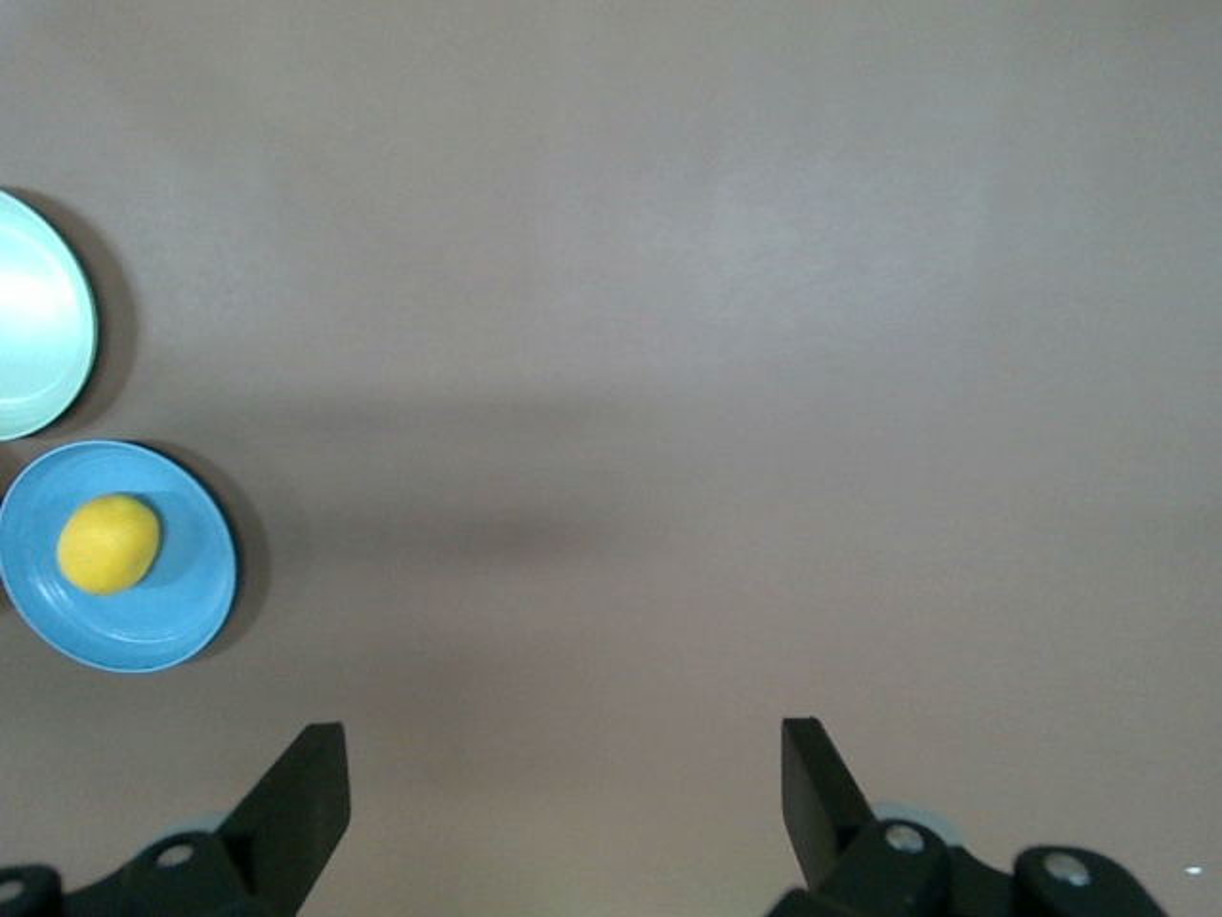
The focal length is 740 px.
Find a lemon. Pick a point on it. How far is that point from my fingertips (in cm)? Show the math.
Where the fingertips would meet: at (567, 730), depth: about 16.4 cm
Lemon: at (111, 533), depth: about 57.0 cm
Forward = object depth - fingertip depth = 57.0 - 16.4 = 40.6 cm
Right of the fingertips: about -38.2 cm
Down from the fingertips: about -0.3 cm
Distance = sqrt(forward^2 + right^2 + down^2) = sqrt(40.6^2 + (-38.2)^2 + (-0.3)^2) = 55.7 cm
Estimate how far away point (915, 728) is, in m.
0.615
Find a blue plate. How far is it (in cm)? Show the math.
Position in the image: (142, 629)
Edge pixels: (118, 442), (118, 671)
Span in the image = 671 - 442 = 229 px
Actual span: about 20.0 cm
Depth = focal length * actual span / span in the image = 740 * 20.0 / 229 = 64.6 cm
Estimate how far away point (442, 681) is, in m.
0.633
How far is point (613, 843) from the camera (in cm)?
65.4
